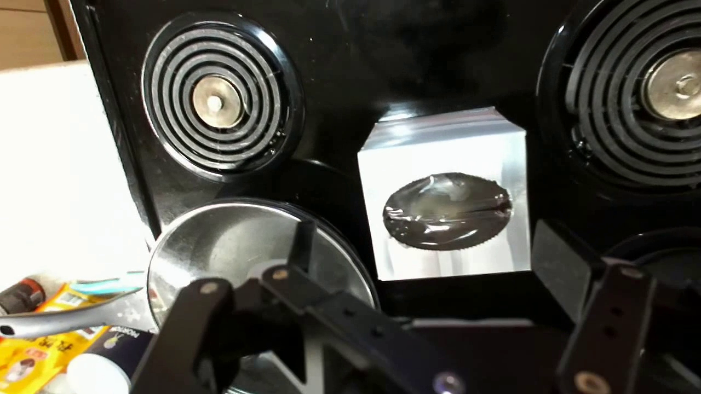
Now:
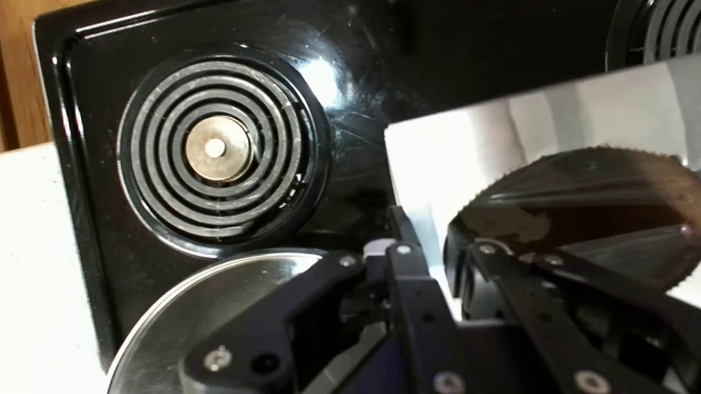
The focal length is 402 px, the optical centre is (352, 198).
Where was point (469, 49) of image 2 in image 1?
[426, 43]
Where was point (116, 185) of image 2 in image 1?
[144, 118]
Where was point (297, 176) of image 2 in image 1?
[276, 132]
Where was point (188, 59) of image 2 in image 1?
[191, 23]
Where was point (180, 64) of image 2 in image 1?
[185, 26]
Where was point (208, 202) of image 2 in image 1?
[211, 143]
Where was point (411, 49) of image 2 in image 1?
[377, 36]
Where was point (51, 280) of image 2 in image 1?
[104, 169]
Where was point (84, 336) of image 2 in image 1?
[132, 211]
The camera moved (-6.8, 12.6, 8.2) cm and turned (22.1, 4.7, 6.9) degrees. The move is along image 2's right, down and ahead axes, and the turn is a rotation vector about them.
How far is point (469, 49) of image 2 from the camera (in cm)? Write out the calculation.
Match in image 1: (426, 43)
Lens distortion: small
Without the rotation = (426, 43) rotated by (-22.1, -4.7, -6.9) degrees = (379, 200)
Parallax in y = 200 − 49 = 151 px
Pixels from centre = 200 − 198 = 2 px
Depth = (focal length × move down − pixels from centre × move ahead) / parallax = (402 × 12.6 − 2 × 8.2) / 151 = (5065.2 − 16.4) / 151 = 5048.8 / 151 = 33.4 cm
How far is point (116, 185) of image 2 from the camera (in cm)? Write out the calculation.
Match in image 1: (144, 118)
Lens distortion: small
Without the rotation = (144, 118) rotated by (-22.1, -4.7, -6.9) degrees = (98, 304)
Parallax in y = 304 − 185 = 119 px
Pixels from centre = 304 − 198 = 106 px
Depth = (focal length × move down − pixels from centre × move ahead) / parallax = (402 × 12.6 − 106 × 8.2) / 119 = (5065.2 − 869.2) / 119 = 4196 / 119 = 35.3 cm
